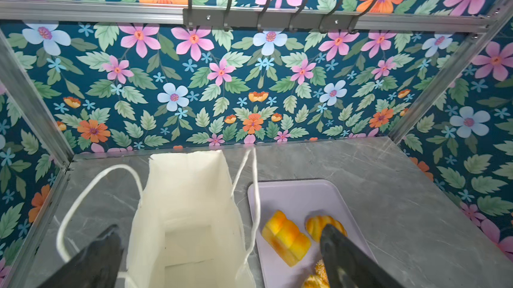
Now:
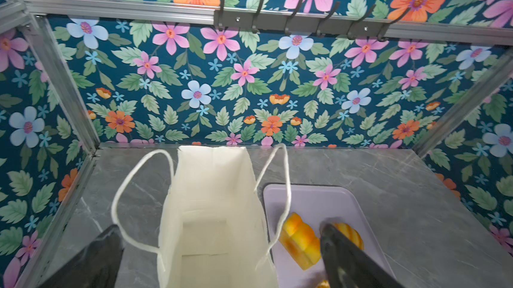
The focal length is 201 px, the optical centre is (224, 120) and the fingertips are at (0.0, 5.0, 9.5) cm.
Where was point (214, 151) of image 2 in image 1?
[189, 157]
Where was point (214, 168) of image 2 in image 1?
[191, 174]
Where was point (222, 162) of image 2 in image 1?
[198, 168]
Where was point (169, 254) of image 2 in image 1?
[145, 271]
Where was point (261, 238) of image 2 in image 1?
[239, 244]
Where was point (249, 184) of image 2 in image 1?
[226, 188]
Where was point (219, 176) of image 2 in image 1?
[196, 182]
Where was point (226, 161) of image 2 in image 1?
[202, 166]
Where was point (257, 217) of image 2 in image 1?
[235, 222]
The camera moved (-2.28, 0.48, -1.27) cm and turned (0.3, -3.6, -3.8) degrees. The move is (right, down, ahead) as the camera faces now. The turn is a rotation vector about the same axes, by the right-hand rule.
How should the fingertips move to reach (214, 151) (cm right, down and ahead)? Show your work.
Same point in image 1: (189, 157)
Lens distortion: small
With the camera's turn undone = (189, 157) rotated by (-0.3, 3.6, 3.8) degrees = (199, 156)
Parallax in x = 199 - 214 = -15 px
Pixels from centre = 199 - 224 = -25 px
Depth = (focal length * move right - pixels from centre * move ahead) / parallax = (201 * (-2.28) - (-25) * (-1.27)) / (-15) = (-458.28 - 31.75) / (-15) = -490.03 / (-15) = 32.7 cm
Right of the camera ~ -1.6 cm
Down from the camera ~ 4.7 cm
Offset = (right, down, depth) - fingertips = (-1.6, 4.7, 32.7) - (0.0, 5.0, 9.5) = (-1.6, -0.3, 23.2) cm
Would closing now pinch that exact spot? no
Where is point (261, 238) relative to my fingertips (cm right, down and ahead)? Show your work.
Same point in image 1: (239, 244)
Lens distortion: small
With the camera's turn undone = (239, 244) rotated by (-0.3, 3.6, 3.8) degrees = (243, 247)
Parallax in x = 243 - 261 = -18 px
Pixels from centre = 243 - 224 = 19 px
Depth = (focal length * move right - pixels from centre * move ahead) / parallax = (201 * (-2.28) - 19 * (-1.27)) / (-18) = (-458.28 - (-24.13)) / (-18) = -434.15 / (-18) = 24.1 cm
Right of the camera ~ 4.5 cm
Down from the camera ~ 13.2 cm
Offset = (right, down, depth) - fingertips = (4.5, 13.2, 24.1) - (0.0, 5.0, 9.5) = (4.5, 8.2, 14.6) cm
Would closing now pinch that exact spot? no
